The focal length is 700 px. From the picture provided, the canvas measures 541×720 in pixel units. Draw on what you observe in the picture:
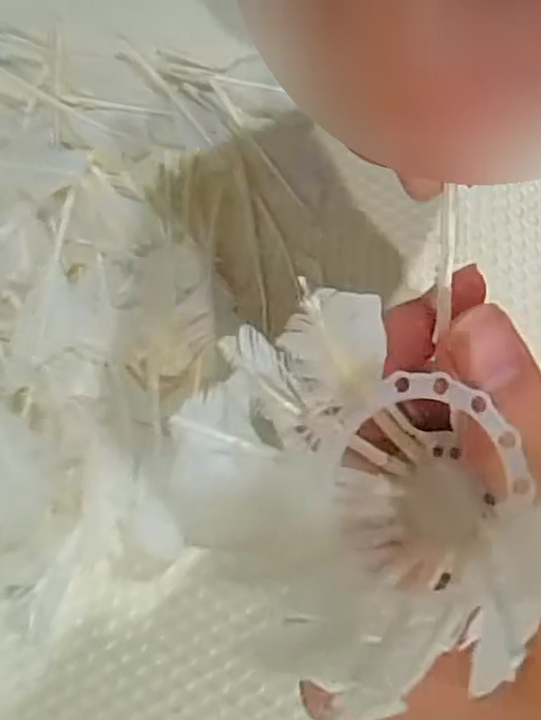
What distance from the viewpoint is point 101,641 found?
0.827 feet

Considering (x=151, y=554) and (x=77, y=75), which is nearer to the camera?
(x=151, y=554)

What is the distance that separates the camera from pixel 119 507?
24.7cm

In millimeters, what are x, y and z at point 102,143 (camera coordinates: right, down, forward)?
(-65, -85, 269)

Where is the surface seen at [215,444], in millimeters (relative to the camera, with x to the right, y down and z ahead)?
(-17, 24, 245)

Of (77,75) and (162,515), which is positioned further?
(77,75)

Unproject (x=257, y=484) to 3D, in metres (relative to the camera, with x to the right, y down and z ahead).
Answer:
(-0.003, 0.037, 0.244)

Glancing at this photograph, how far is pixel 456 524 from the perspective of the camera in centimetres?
15.6

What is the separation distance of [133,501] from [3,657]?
0.06m

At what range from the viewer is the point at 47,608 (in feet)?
0.83

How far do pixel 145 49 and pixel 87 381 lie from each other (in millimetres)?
135

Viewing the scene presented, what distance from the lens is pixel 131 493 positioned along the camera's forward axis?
247 mm

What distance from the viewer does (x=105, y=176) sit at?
0.27m

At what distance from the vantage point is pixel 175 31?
27.4 cm

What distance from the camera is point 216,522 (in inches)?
9.68

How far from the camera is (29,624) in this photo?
25.4 cm

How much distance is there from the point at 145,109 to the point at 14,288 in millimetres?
83

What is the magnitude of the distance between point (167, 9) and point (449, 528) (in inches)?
9.09

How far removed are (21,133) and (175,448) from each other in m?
0.13

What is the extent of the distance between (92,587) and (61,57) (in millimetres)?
195
